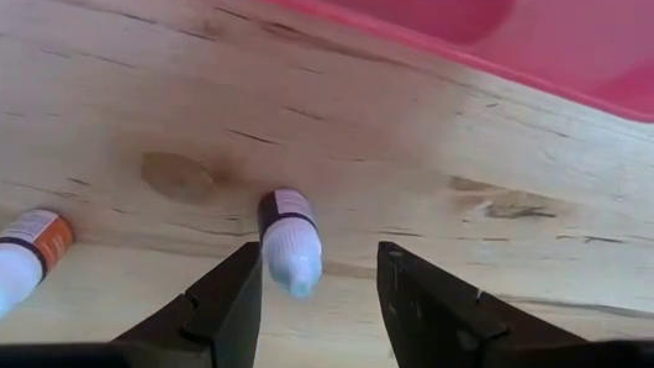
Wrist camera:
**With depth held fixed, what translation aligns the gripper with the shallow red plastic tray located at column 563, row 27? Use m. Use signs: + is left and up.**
[-0.082, 0.060]

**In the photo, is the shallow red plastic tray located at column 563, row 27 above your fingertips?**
yes

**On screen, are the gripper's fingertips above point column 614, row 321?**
yes

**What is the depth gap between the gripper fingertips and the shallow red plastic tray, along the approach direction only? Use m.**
0.047

